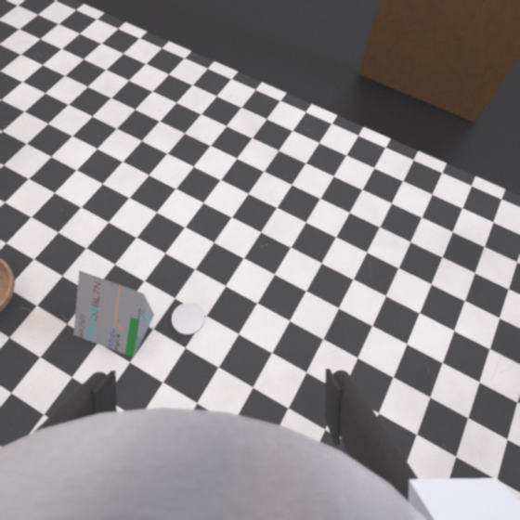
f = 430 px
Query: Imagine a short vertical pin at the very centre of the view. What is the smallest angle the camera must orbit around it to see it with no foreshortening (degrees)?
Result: around 63 degrees
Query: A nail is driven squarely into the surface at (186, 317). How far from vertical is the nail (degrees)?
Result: around 0 degrees
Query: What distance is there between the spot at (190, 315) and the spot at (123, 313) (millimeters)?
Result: around 46 mm
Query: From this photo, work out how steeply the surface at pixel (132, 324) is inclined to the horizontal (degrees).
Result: around 51 degrees
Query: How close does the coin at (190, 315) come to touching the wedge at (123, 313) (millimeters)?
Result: around 12 mm
